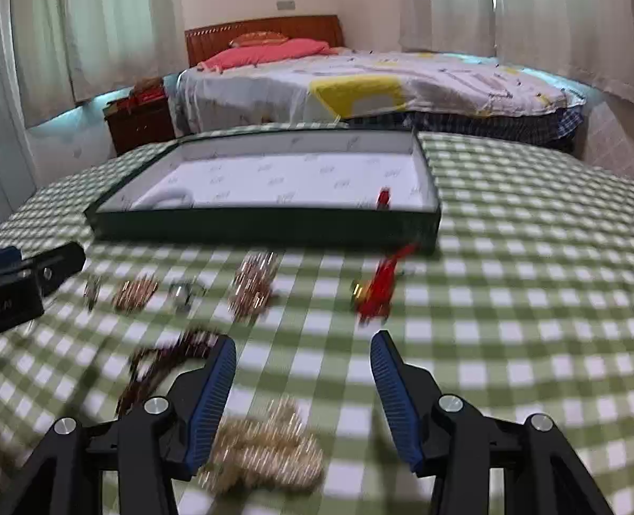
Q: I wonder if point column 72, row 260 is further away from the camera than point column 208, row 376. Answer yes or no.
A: yes
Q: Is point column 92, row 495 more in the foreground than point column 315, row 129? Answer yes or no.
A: yes
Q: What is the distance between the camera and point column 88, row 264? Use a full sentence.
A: Measured from the camera, point column 88, row 264 is 251mm away.
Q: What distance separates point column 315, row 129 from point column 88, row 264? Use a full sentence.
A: Taking depth into account, point column 315, row 129 and point column 88, row 264 are 304mm apart.
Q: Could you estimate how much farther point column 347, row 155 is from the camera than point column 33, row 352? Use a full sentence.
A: Behind point column 33, row 352, at a greater camera distance, sits point column 347, row 155, by 223mm.
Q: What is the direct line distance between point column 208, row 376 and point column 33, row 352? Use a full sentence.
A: As the crow flies, point column 208, row 376 to point column 33, row 352 is 197mm.
